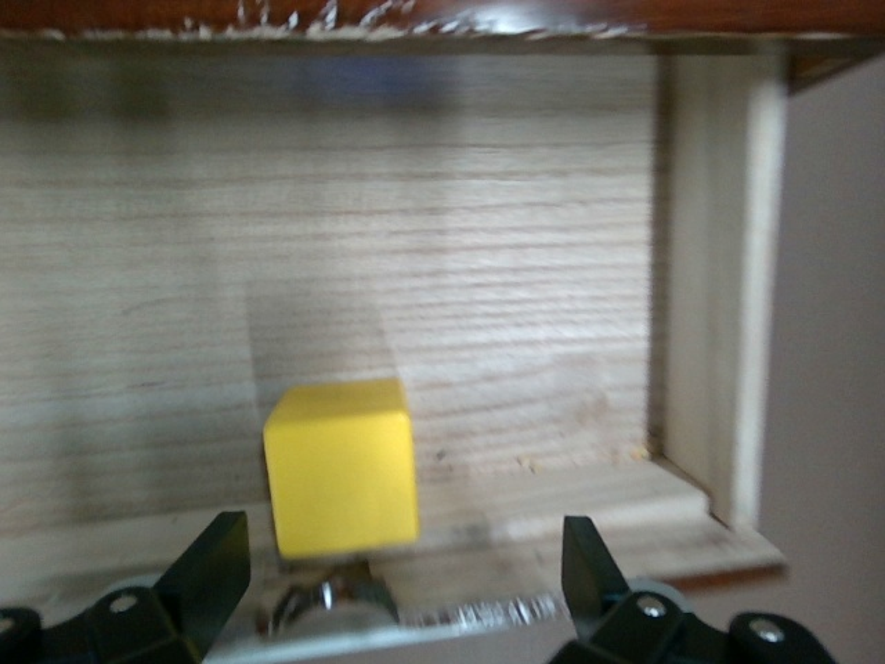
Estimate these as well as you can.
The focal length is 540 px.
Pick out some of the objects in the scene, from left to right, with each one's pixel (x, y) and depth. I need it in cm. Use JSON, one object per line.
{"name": "yellow cube", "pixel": [339, 457], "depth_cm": 17.3}
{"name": "wooden drawer", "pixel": [563, 263], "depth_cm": 23.2}

